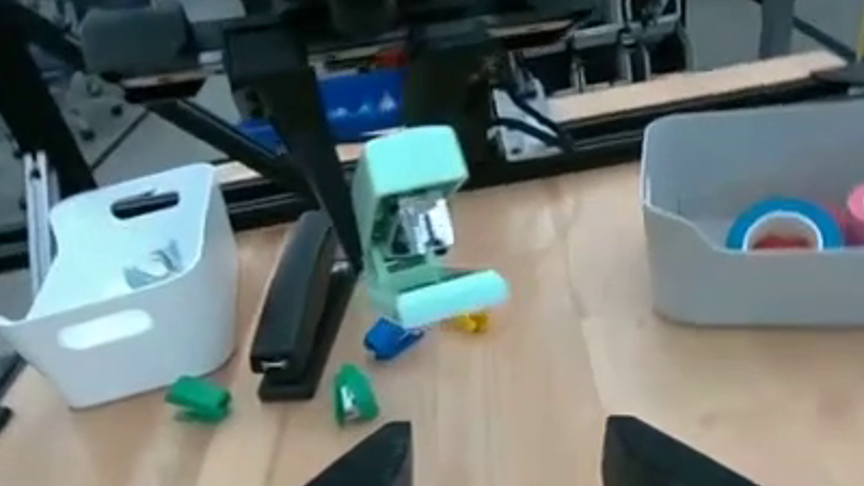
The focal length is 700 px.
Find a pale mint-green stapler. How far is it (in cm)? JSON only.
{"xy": [409, 171], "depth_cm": 19.9}
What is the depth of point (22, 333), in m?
0.430
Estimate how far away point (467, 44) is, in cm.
24.2
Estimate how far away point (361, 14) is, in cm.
23.7
